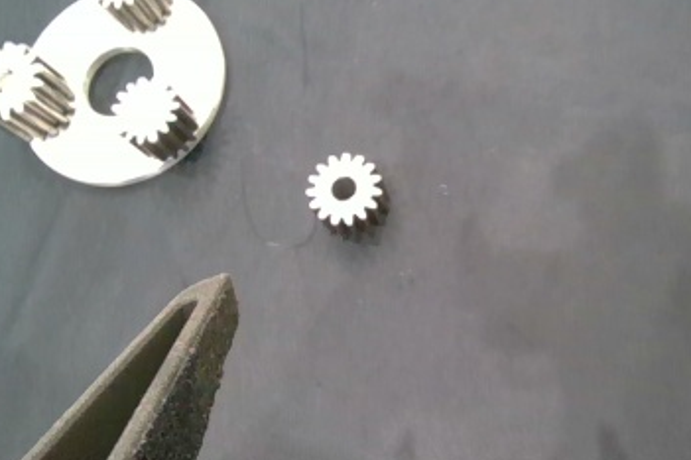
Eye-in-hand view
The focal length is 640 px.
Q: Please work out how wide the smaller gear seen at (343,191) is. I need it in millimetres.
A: About 42 mm.
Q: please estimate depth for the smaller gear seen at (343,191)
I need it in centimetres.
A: About 35.6 cm.
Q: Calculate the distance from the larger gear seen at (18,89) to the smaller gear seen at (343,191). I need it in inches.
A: About 8.0 in.
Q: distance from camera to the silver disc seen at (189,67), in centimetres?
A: About 39.7 cm.
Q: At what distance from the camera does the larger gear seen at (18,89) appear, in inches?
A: About 14.7 in.
